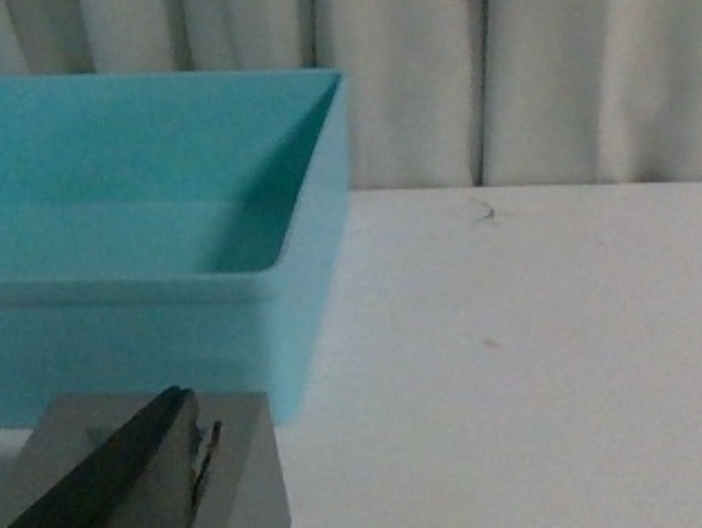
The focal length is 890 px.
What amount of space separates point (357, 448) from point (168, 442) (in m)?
0.374

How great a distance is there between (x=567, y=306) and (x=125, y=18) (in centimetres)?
34.5

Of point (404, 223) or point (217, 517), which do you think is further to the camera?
point (404, 223)

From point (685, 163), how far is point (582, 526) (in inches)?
13.18

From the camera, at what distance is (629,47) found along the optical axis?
1.893 feet

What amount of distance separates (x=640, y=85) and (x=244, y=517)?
0.419 m

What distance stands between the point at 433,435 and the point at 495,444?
0.106 feet

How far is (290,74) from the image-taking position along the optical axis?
0.592 meters

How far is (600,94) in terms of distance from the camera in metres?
0.594

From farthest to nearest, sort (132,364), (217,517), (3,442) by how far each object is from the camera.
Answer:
(3,442) > (132,364) > (217,517)

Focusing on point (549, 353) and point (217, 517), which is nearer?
point (217, 517)

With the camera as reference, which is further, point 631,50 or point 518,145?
point 518,145

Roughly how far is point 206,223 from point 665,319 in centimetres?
32.0

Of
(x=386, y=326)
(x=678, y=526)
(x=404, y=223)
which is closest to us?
(x=678, y=526)

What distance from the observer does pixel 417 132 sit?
635 millimetres

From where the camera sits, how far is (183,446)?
0.330 ft

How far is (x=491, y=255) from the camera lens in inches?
23.11

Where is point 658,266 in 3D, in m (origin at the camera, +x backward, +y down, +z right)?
(-0.561, 0.002, 0.200)

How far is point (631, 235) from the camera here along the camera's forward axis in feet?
1.945

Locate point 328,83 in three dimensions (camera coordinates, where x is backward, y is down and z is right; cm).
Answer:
(-59.1, -12.1, -1.4)

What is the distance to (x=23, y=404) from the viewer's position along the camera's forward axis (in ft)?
1.584

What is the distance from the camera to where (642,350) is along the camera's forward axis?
0.498 metres

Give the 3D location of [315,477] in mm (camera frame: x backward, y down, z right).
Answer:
(-448, 104, -16)
